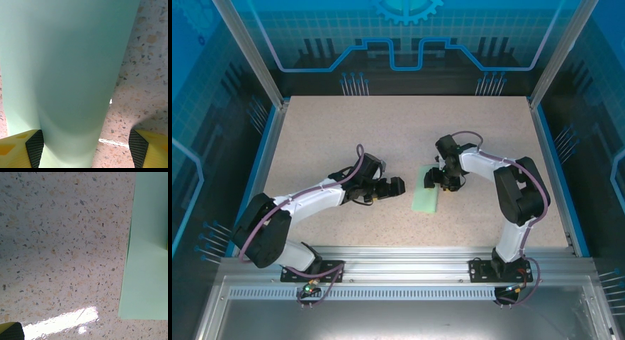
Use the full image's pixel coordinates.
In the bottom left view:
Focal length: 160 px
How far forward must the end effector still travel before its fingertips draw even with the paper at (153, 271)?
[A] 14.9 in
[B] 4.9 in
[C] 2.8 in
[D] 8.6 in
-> [B] 4.9 in
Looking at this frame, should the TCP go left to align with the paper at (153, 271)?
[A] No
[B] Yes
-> [A] No
